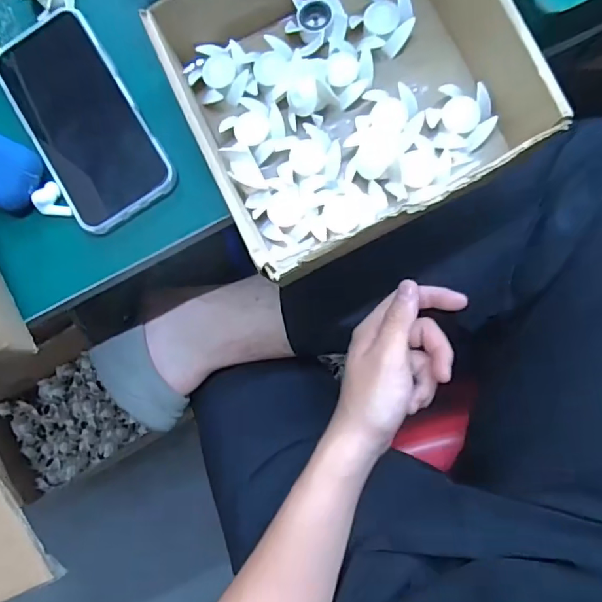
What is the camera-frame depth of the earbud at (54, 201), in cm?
38.9
